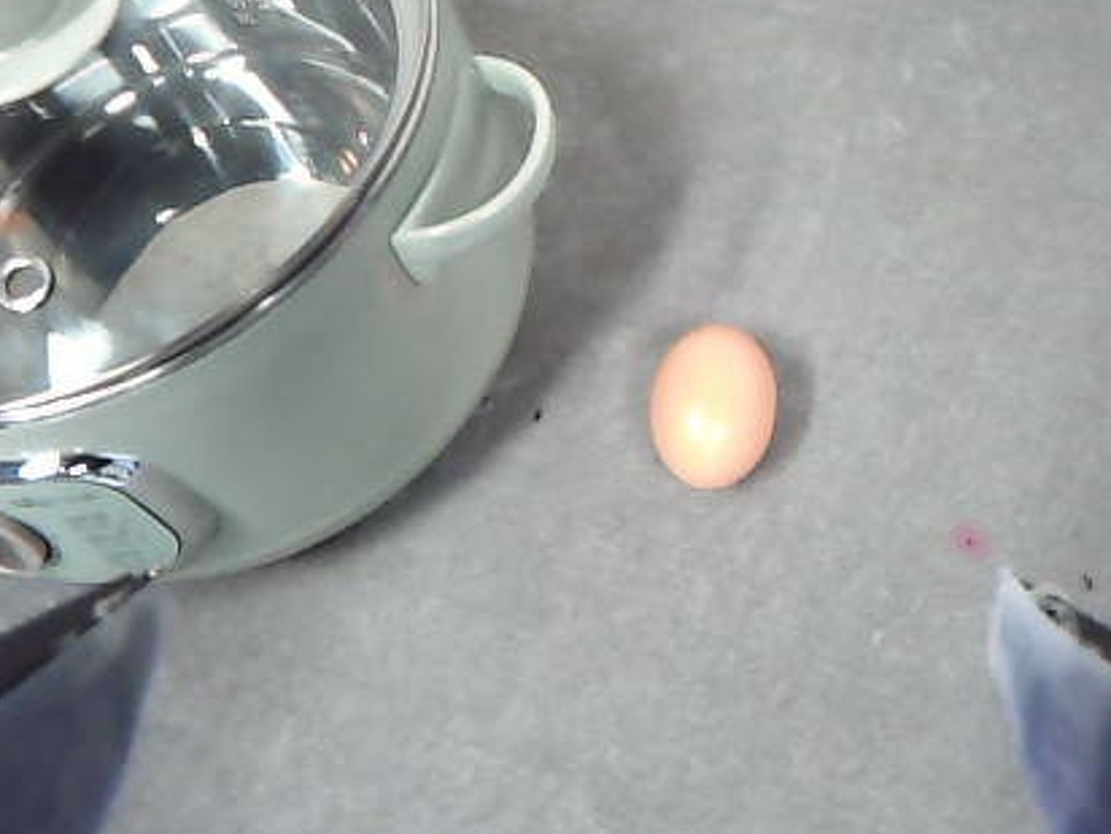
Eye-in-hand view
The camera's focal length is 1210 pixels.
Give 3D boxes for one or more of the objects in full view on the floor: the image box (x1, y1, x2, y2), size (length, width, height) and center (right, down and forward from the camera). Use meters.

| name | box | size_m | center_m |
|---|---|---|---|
| brown egg | [650, 324, 777, 489] | [0.052, 0.040, 0.036] | [0.055, 0.001, 0.410] |

